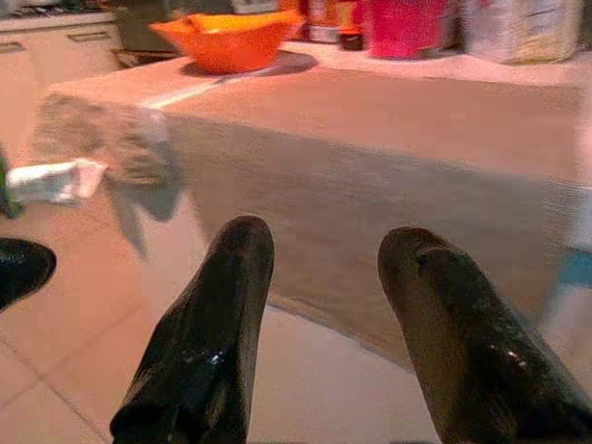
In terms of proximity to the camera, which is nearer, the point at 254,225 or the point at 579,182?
the point at 254,225

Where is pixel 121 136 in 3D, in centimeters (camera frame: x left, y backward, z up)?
(16.7, -37.1, 8.2)

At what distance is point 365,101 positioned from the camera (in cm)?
32.3

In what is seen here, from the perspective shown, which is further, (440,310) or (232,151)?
(232,151)

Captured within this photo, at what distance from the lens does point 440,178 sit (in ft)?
0.689

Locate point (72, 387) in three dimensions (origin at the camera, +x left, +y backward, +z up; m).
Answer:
(0.527, -0.923, -0.391)

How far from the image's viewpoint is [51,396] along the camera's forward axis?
0.912 meters

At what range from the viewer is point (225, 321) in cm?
6.1

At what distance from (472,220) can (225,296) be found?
0.180 meters

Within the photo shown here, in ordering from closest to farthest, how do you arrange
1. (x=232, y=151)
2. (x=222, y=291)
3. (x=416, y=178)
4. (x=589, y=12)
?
1. (x=222, y=291)
2. (x=416, y=178)
3. (x=232, y=151)
4. (x=589, y=12)

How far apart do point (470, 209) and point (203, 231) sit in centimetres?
25.0

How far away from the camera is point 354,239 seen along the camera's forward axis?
0.851 feet

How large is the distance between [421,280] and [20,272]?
13.2 centimetres

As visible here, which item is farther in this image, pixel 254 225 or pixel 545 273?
pixel 545 273

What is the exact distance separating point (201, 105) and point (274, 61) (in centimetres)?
19.6

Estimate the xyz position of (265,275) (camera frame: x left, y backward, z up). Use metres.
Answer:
(0.007, -0.083, -0.011)

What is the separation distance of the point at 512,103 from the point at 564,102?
3.6 centimetres

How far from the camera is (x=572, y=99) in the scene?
0.973 feet

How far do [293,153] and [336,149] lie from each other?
0.032 metres

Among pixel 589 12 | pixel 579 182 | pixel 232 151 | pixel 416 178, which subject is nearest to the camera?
pixel 579 182

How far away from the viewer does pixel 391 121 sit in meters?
0.273

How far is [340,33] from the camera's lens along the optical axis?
56.8 cm

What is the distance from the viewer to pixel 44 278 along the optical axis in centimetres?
14.3
